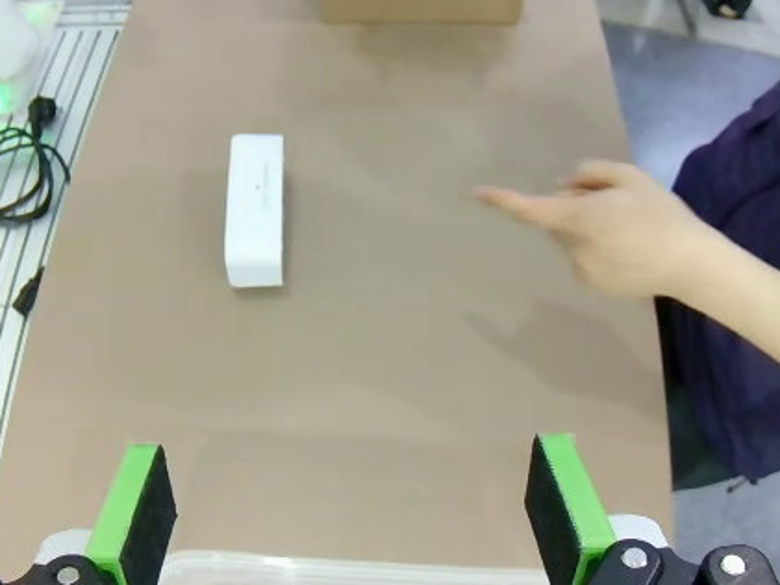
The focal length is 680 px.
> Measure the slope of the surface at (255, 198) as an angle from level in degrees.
3 deg
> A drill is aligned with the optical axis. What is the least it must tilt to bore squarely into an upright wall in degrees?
65 deg
